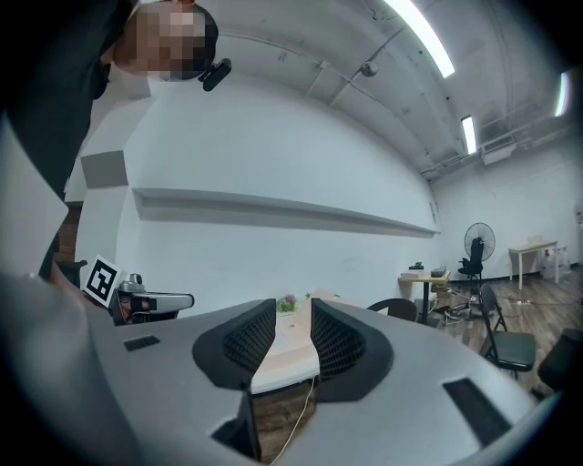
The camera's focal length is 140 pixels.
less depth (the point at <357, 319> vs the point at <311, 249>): the point at <357, 319>
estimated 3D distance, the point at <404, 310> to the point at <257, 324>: 140.8 cm
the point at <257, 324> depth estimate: 8.4 cm
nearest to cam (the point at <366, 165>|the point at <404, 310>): the point at <404, 310>
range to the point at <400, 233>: 179.7 cm
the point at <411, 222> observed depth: 174.4 cm
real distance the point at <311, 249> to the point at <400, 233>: 165.0 cm
